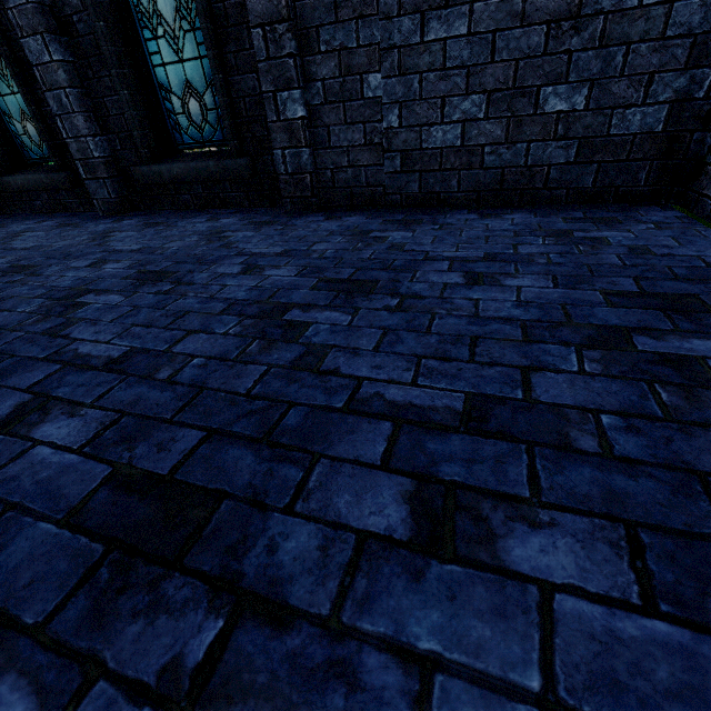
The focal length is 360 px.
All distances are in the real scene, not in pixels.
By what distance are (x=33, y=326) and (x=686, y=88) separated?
4.67m

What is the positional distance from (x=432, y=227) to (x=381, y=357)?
200 centimetres

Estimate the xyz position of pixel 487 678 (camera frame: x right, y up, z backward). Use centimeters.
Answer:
(22, -54, -59)

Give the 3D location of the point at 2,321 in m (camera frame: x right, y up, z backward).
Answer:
(-2.05, 0.20, -2.07)

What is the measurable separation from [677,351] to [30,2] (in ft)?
21.2

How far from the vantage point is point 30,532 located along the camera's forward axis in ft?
2.92

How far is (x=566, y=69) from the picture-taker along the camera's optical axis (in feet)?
9.18

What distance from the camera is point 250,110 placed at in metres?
3.91

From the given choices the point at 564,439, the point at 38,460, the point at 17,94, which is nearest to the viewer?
the point at 564,439

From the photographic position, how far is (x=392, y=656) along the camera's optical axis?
625 mm

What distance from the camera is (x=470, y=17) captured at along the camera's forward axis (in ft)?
9.22

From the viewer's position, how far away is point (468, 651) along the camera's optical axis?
0.62 m

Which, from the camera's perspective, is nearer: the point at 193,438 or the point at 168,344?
the point at 193,438

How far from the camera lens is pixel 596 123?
291cm

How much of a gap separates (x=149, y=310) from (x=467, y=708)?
2.14 m

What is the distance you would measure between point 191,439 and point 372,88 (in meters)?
3.54

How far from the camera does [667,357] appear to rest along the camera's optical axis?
1.26 m

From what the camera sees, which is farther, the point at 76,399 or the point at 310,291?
the point at 310,291

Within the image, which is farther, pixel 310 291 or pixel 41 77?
pixel 41 77

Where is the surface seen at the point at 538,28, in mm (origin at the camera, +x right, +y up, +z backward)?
(1401, 2507, -2725)

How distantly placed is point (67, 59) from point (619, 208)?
611 centimetres

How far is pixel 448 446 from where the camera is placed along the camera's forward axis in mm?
1009

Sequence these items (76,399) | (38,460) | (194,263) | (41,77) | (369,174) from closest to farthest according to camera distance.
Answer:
(38,460) < (76,399) < (194,263) < (369,174) < (41,77)
